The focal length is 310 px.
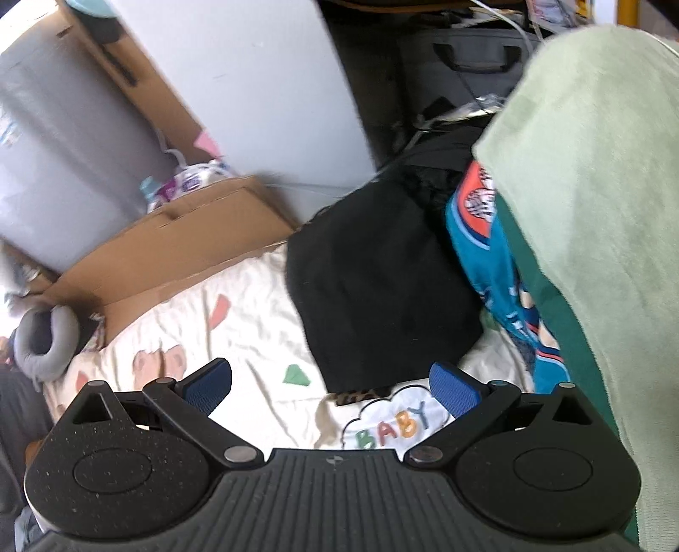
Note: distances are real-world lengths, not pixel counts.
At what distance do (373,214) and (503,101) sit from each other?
36.0 cm

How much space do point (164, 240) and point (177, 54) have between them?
44.3cm

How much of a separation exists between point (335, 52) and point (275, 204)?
32.6 centimetres

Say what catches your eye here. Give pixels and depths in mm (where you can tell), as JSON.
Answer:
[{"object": "grey neck pillow", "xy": [47, 340]}, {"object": "blue printed garment", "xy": [492, 263], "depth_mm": 390}, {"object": "cream bear-print sheet", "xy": [251, 340], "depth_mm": 628}, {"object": "folded black garment", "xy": [378, 289], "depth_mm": 479}]

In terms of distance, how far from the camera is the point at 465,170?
44.2 centimetres

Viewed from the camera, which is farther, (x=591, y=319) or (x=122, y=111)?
(x=122, y=111)

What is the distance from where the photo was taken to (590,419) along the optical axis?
0.200 ft

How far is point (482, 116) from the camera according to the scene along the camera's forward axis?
0.50m

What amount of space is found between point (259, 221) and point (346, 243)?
0.23m

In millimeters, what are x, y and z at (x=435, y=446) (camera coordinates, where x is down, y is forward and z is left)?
(34, 61, -21)

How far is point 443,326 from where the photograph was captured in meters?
0.46

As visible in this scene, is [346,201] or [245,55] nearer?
[245,55]

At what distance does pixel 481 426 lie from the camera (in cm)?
6.7

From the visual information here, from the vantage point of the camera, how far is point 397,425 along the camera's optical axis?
0.48m

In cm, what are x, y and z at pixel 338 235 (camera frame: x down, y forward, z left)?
(-8.6, 51.1, -0.5)

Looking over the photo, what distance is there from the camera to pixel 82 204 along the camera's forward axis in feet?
1.83

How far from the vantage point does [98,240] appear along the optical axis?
681 millimetres

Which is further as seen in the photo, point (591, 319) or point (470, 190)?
point (470, 190)
